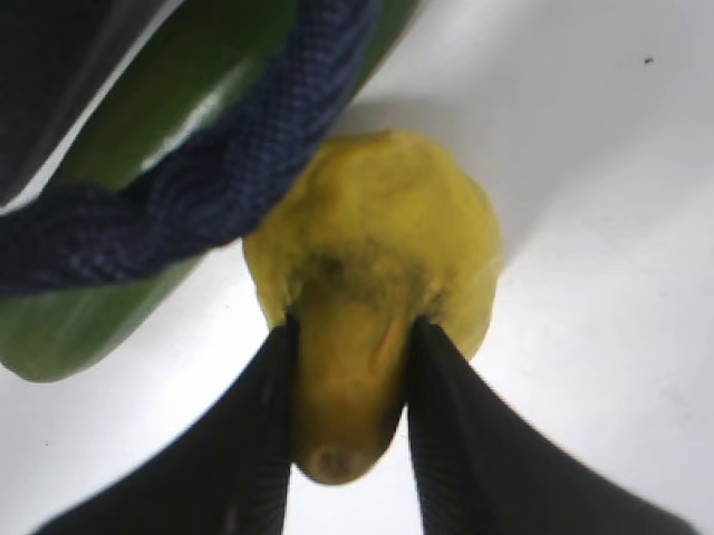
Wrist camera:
camera to the spot at pixel (475,464) distance pls
Report lengths in centimetres. No need to be exact.
Answer:
7
camera to the spot at pixel (614,104) distance pls
Report lengths in centimetres. No need to be exact.
Answer:
15
camera to the spot at pixel (305,235) distance pls
Report lengths in centimetres. No need to be exact.
Answer:
12
camera to the spot at pixel (503,511) distance pls
Report lengths in centimetres. No need to be exact.
Answer:
6
camera to the spot at pixel (84,181) distance pls
Report lengths in centimetres. No need to be exact.
Answer:
14
